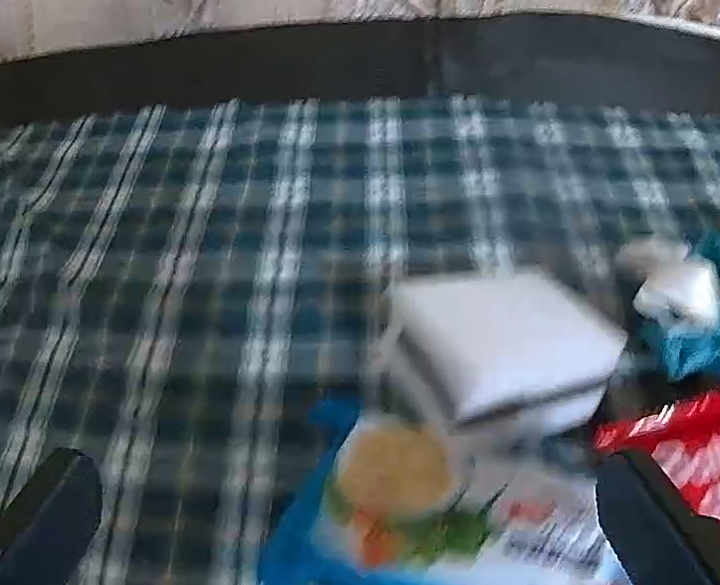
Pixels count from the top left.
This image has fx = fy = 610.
Which is nearer in depth, the spot at pixel (450, 168) or the white sponge at (506, 347)?
Answer:
That would be the white sponge at (506, 347).
The spot at pixel (626, 544) from the spot at pixel (450, 168), distance? Report lengths in mm. A rough figure will do.
Answer:
About 180 millimeters apart.
Which one is closer to the lens, the spot at pixel (626, 544) or the spot at pixel (631, 96), in this image?
Answer:
The spot at pixel (626, 544), it seems.
